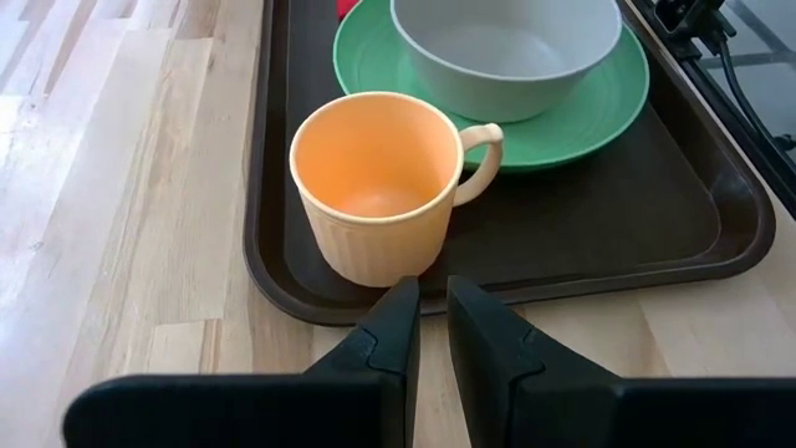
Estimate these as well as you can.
Right now, the cup at x=379, y=147 is 149 mm from the gripper tips.
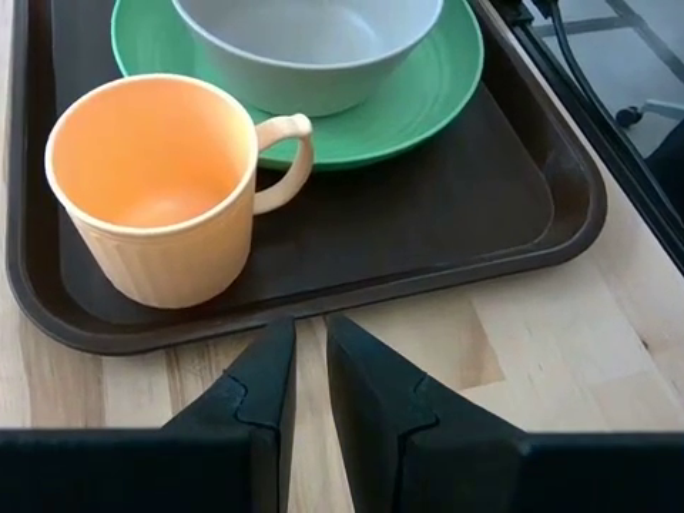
Right now, the cream handle is 134 mm from the gripper tips.
